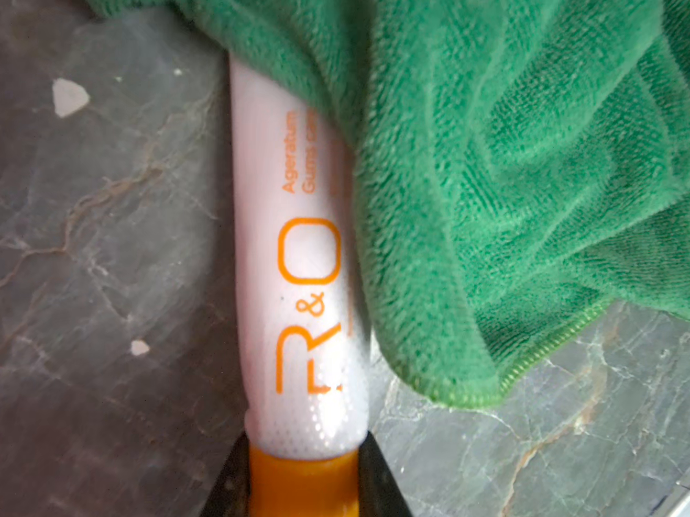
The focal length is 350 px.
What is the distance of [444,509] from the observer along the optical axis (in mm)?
128

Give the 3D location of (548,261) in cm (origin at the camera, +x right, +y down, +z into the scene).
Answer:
(5.9, 0.1, 11.2)

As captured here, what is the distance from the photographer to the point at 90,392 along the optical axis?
8.7 centimetres

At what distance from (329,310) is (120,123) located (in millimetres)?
71

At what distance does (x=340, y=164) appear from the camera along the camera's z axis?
8.0 cm

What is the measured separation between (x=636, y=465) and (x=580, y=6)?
0.532 feet

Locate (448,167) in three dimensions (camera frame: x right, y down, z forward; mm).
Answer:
(23, -20, 84)

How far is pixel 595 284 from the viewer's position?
0.402 ft

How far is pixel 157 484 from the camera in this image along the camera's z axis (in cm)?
9.4

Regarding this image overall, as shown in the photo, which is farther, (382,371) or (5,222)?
(382,371)

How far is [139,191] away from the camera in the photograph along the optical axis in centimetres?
8.8

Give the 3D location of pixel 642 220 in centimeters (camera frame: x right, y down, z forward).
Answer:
(9.2, -1.2, 12.2)

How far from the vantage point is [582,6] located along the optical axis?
0.332ft

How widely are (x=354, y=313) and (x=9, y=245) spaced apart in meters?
0.09

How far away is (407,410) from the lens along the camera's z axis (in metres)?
0.12

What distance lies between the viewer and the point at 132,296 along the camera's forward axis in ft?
0.29

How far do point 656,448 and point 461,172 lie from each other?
15.3 centimetres

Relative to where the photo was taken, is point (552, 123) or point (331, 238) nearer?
point (331, 238)

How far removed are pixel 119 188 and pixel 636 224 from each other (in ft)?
0.51

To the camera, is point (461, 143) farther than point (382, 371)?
No

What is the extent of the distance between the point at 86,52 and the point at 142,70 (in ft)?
0.04
